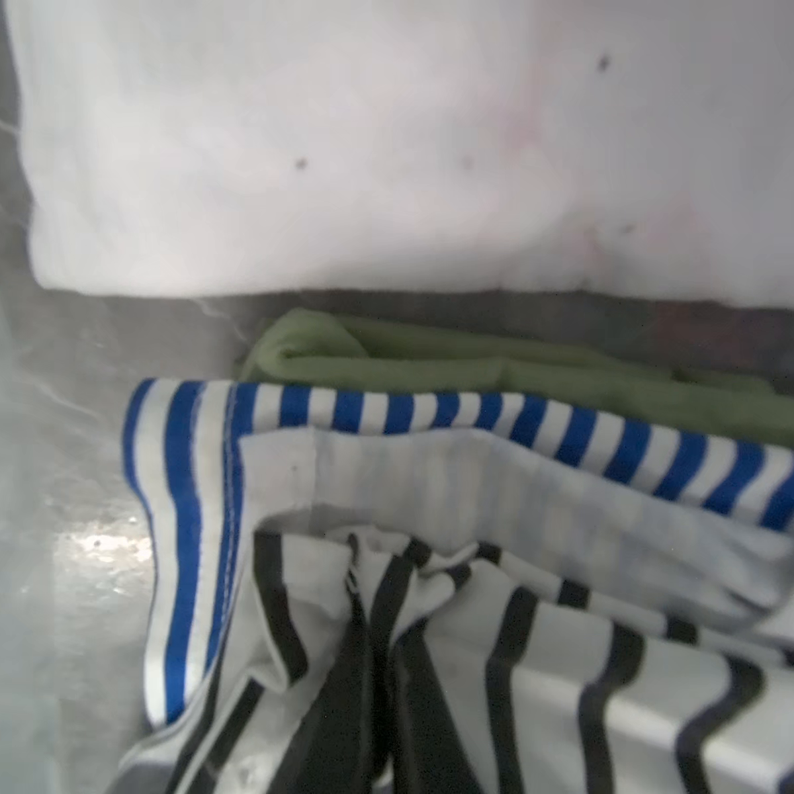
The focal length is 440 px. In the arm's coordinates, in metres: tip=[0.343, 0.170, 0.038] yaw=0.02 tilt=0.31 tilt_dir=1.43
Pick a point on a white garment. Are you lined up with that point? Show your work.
White garment: at (741, 153)
Going straight down, the gripper lands at: (366, 643)
Offset right in the image ≈ 0.068 m
Offset up in the image ≈ 0.092 m
Image right, in the arm's axes = (cos(yaw), sin(yaw)) = (cos(0.02), sin(0.02)) = (1.000, 0.020)
Image up, in the arm's axes = (-sin(yaw), cos(yaw)) = (-0.020, 1.000)
Move = offset right × image right + offset up × image up = 0.068 × (1.000, 0.020) + 0.092 × (-0.020, 1.000) = (0.066, 0.093) m
Goal = tip + move = (0.343, 0.170) + (0.066, 0.093) = (0.409, 0.263) m
Distance to move = √(0.066² + 0.093²) = 0.114 m
Lined up (within 0.02 m)? 0.114 ≥ 0.02, so no
